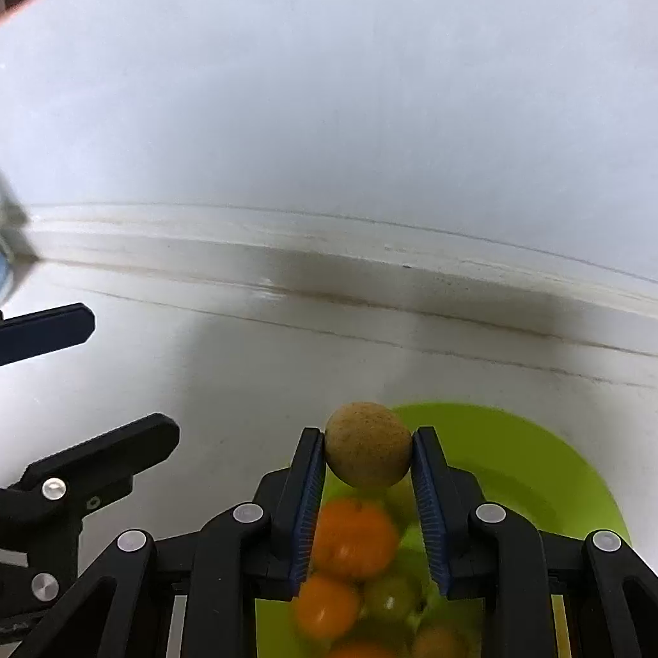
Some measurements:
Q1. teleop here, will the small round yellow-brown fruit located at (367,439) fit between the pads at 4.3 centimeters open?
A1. Yes.

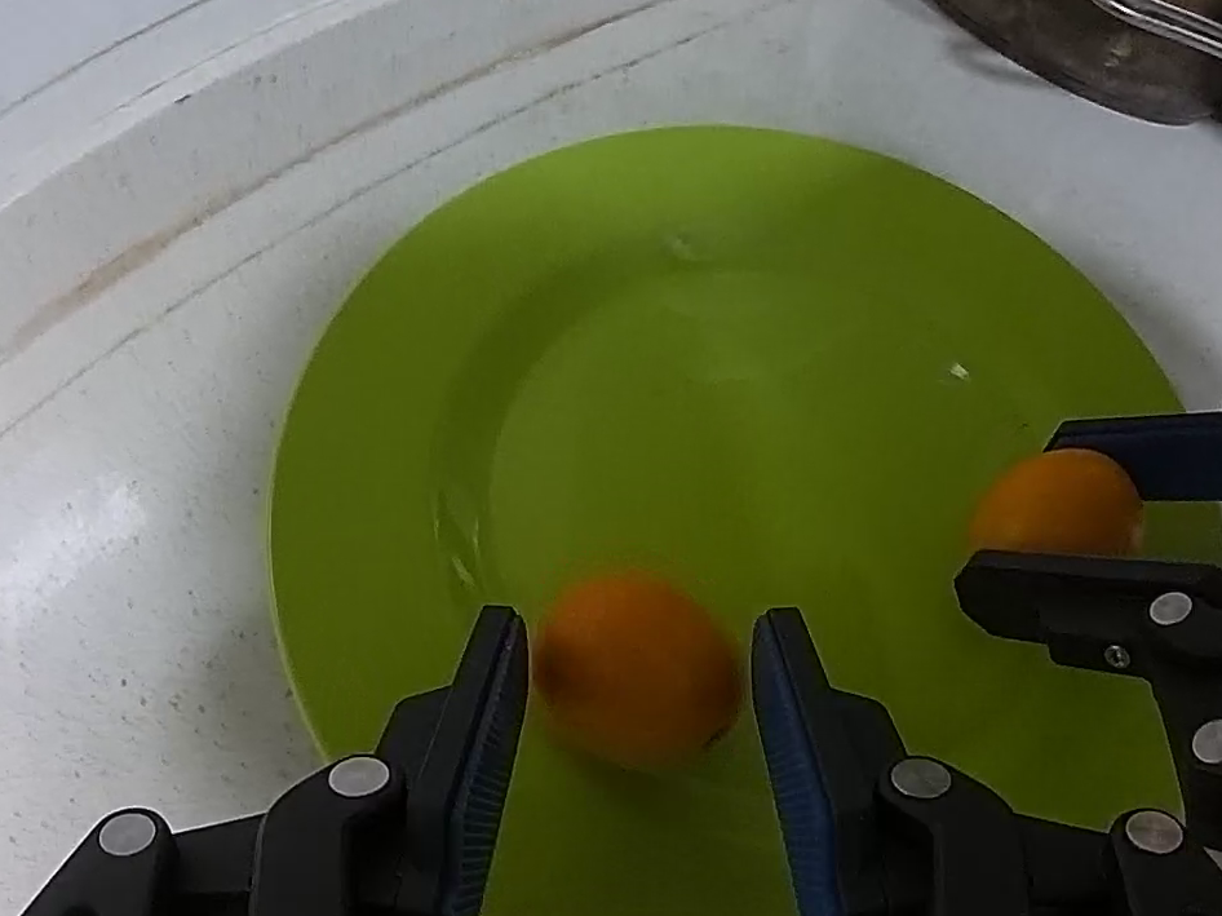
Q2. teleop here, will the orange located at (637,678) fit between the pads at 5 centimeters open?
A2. Yes.

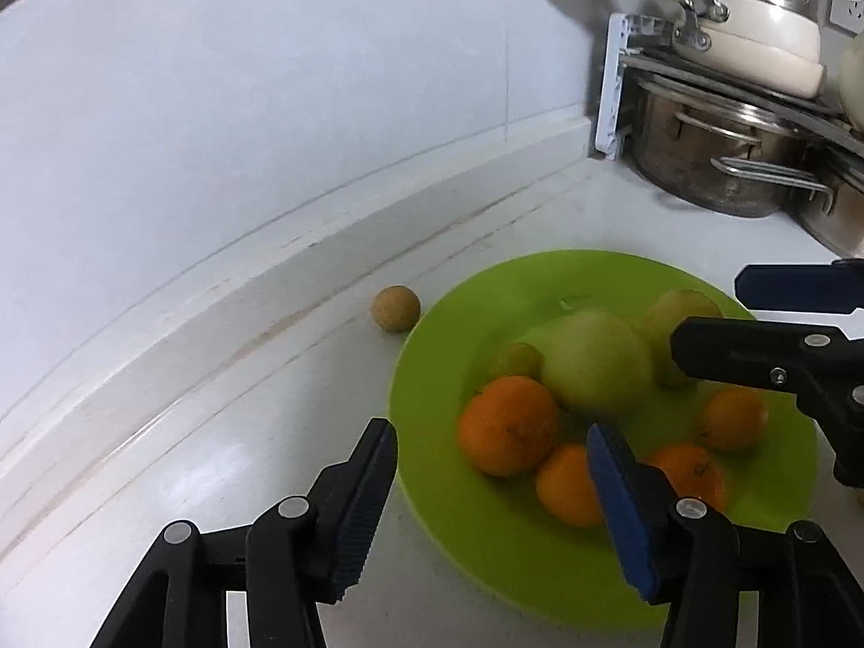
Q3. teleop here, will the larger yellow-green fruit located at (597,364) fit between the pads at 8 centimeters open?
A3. Yes.

